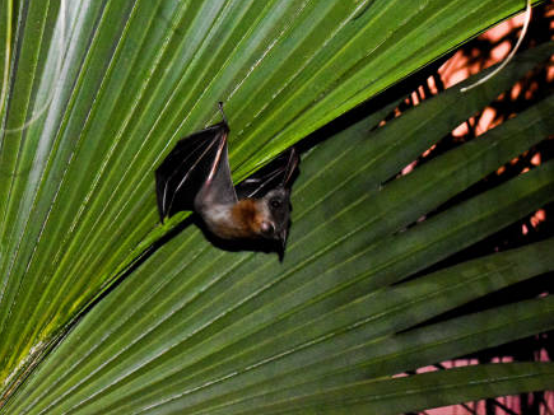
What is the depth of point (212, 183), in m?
2.105
